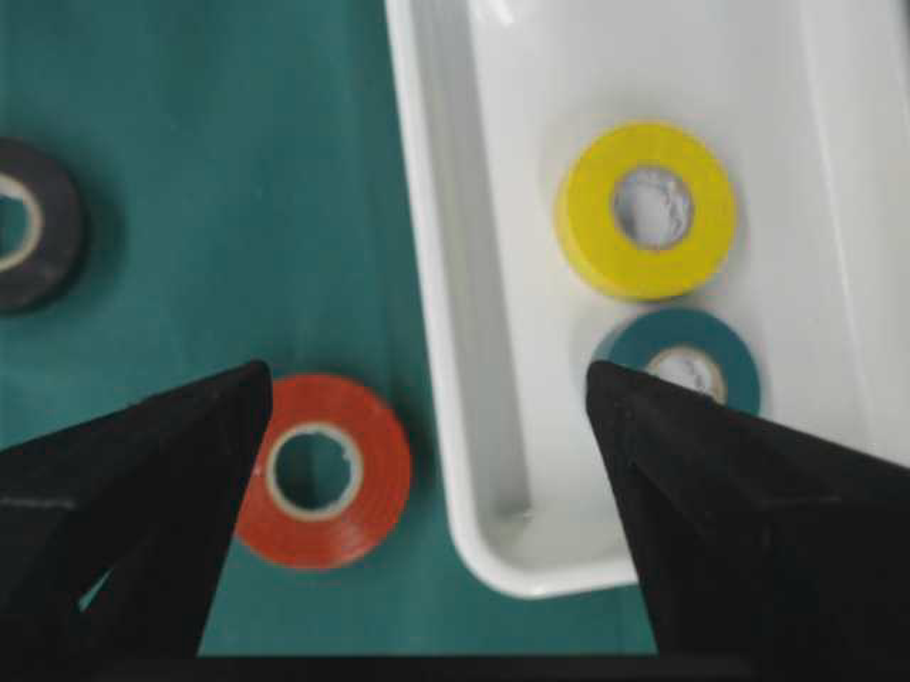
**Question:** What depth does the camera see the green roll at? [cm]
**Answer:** 37.7cm

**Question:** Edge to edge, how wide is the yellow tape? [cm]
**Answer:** 7.3cm

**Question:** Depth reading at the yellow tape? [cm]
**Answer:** 37.4cm

